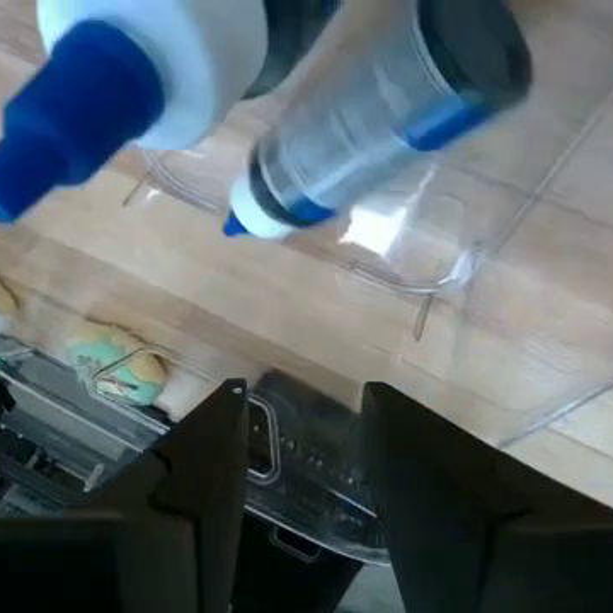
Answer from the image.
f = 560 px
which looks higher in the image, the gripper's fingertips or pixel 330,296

pixel 330,296

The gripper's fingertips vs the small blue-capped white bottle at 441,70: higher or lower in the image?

lower

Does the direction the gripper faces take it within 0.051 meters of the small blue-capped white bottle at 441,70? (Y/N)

N

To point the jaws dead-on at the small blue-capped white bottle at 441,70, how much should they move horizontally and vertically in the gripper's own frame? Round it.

right 0.03 meters, up 0.06 meters

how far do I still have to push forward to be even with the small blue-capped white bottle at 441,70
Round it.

about 0.03 meters

